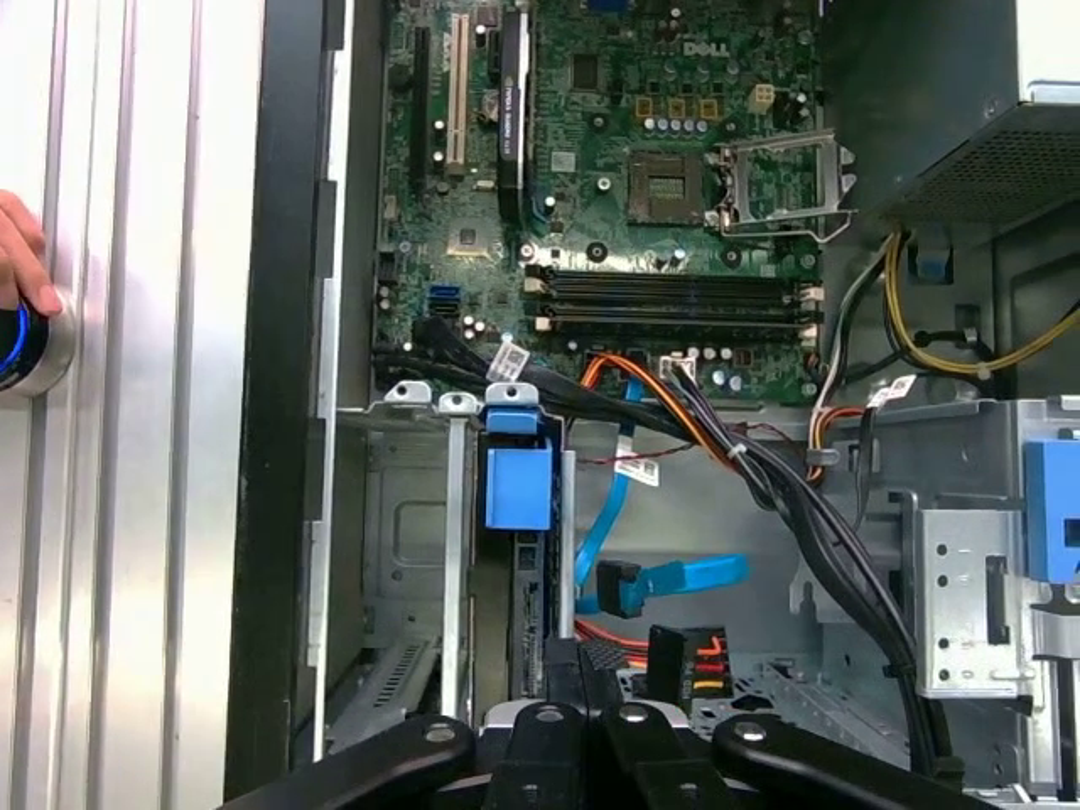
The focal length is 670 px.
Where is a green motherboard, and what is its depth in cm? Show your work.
Position in the image: (561, 220)
Edges: (383, 202), (814, 202)
Size in the image = 814 − 383 = 431 px
Real size ≈ 23.8 cm
Depth = focal length × real size / size in the image = 670 × 23.8 / 431 = 37.0 cm
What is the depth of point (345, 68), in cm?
21.7
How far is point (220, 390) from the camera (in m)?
0.38
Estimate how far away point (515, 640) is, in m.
0.22
